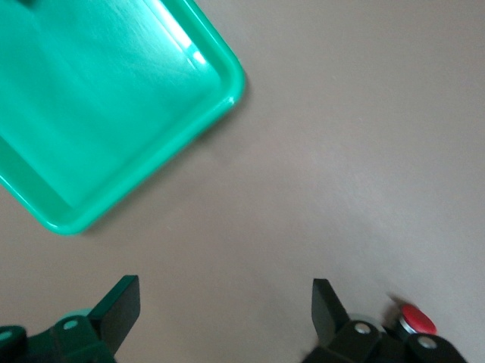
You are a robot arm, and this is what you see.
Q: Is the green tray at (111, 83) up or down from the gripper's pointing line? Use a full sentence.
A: For pointing at the green tray at (111, 83), the required vertical shift in the end effector's frame is up.
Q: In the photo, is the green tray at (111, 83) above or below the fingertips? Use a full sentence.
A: In the photo, the green tray at (111, 83) is above the fingertips.
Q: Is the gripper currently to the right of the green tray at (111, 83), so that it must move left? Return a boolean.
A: true
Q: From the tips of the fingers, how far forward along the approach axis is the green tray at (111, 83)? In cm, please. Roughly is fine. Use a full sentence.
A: In the pointing direction, the distance still to close between the jaws and the green tray at (111, 83) is 13 centimeters.
